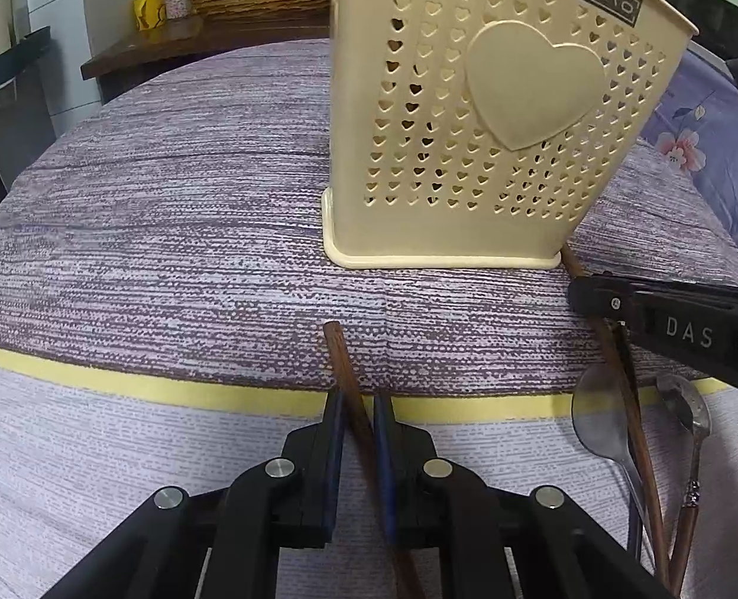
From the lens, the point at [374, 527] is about 101 mm away.
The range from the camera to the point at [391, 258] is 166 mm.
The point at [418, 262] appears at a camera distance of 168 mm.
